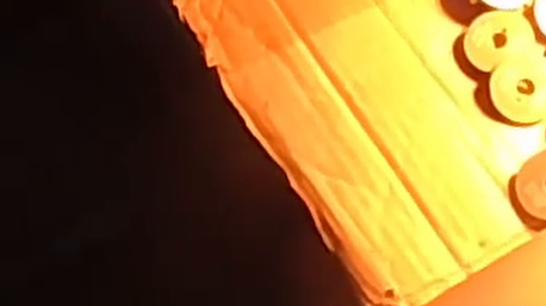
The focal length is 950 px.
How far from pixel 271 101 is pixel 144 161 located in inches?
12.38

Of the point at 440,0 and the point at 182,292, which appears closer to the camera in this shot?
the point at 440,0

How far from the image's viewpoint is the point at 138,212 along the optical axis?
0.683 meters

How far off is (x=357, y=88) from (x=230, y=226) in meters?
0.348

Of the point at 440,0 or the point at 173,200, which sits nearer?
the point at 440,0

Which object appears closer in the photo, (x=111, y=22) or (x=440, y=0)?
(x=440, y=0)

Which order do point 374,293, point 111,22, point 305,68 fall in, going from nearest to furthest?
1. point 374,293
2. point 305,68
3. point 111,22

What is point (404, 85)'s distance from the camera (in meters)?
0.393

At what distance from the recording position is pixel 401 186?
374 mm

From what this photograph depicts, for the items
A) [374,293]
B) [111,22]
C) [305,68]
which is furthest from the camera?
[111,22]

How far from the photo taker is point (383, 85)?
1.289ft

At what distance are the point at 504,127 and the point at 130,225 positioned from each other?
1.173ft

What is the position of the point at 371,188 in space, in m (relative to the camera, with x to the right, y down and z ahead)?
(0.039, 0.014, 0.374)

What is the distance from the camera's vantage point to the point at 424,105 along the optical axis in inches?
15.30

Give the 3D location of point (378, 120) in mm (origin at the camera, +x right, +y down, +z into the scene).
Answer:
(43, -13, 386)

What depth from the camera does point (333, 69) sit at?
0.396 m

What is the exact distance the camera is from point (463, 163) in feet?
1.240

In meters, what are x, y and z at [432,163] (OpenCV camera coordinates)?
(0.063, 0.004, 0.378)

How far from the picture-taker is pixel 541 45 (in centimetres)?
38.7

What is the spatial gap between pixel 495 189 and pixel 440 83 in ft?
0.165

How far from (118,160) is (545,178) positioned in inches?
14.97

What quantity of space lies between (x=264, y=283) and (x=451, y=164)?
14.69 inches

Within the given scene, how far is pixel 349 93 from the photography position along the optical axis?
0.391 metres
